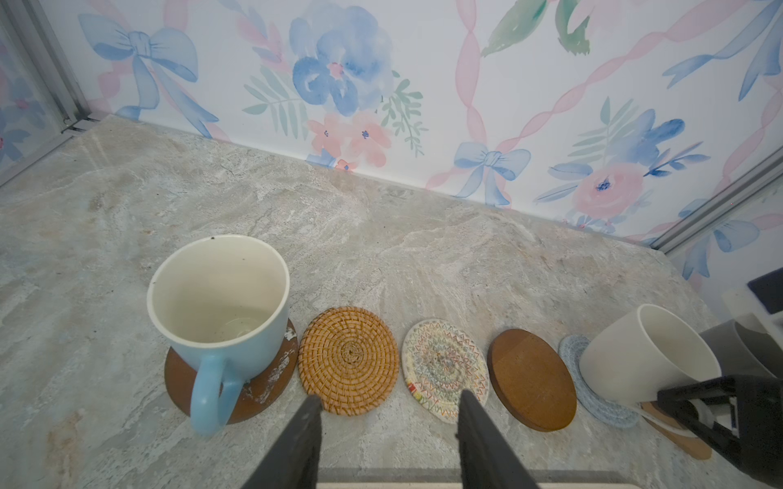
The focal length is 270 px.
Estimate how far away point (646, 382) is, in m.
0.281
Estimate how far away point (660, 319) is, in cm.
31.4
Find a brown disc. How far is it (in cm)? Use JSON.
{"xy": [528, 372], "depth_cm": 32.7}
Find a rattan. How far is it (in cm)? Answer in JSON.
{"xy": [349, 357], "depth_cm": 28.7}
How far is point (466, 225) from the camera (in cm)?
49.0
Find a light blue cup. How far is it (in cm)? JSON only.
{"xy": [218, 287], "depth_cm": 23.0}
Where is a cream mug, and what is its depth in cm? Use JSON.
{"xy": [648, 353], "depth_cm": 27.2}
